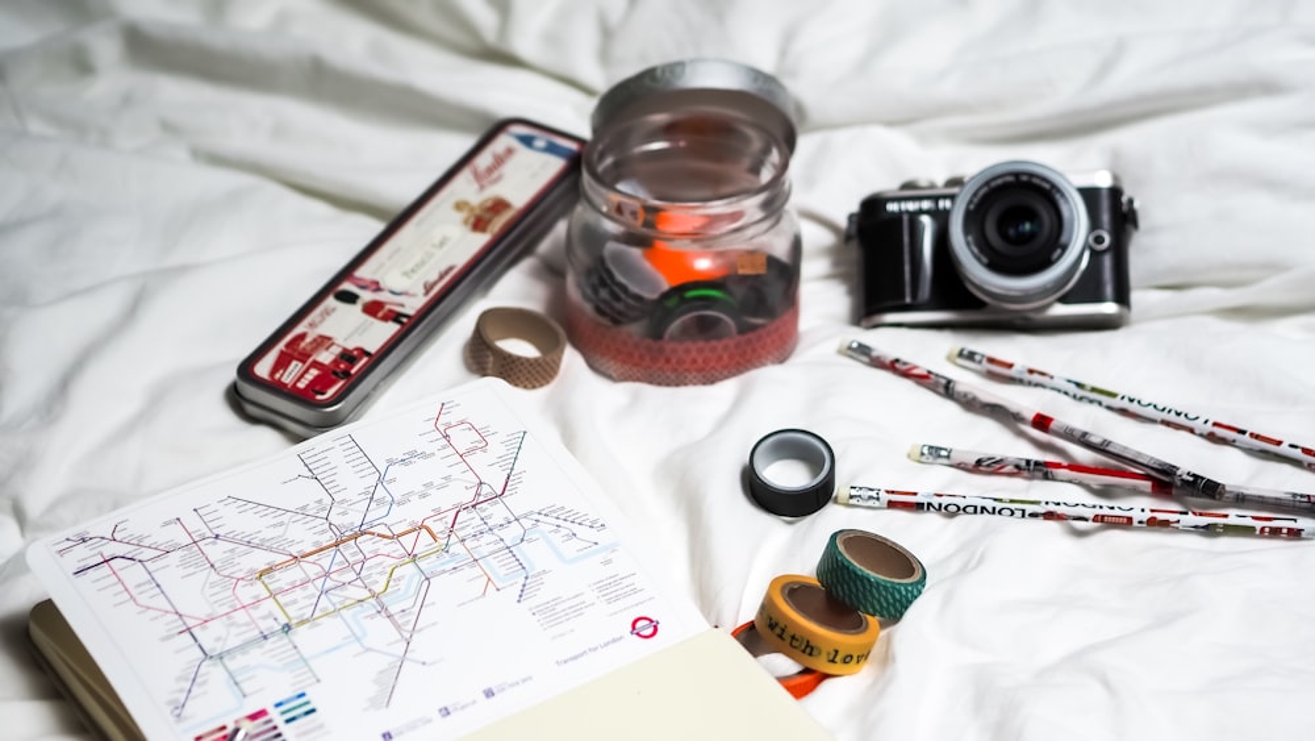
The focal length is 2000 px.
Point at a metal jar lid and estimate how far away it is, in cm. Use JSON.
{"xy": [701, 96], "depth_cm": 85.7}
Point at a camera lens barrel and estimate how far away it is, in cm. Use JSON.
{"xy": [1018, 234], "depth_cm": 83.7}
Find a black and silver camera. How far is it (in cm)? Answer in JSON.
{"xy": [997, 249], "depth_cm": 83.6}
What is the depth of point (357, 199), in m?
0.911
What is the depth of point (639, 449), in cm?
79.4
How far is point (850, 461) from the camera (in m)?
0.781
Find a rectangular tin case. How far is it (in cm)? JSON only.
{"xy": [412, 279], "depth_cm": 85.2}
